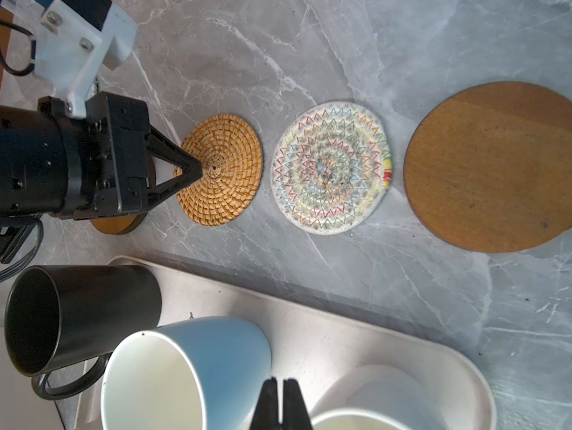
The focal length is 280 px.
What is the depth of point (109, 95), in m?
0.162
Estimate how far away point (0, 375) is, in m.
0.339
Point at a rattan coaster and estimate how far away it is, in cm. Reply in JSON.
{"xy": [223, 144], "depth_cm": 28.5}
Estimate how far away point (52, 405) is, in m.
0.357
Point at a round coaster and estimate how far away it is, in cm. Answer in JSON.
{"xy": [504, 163], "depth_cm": 18.6}
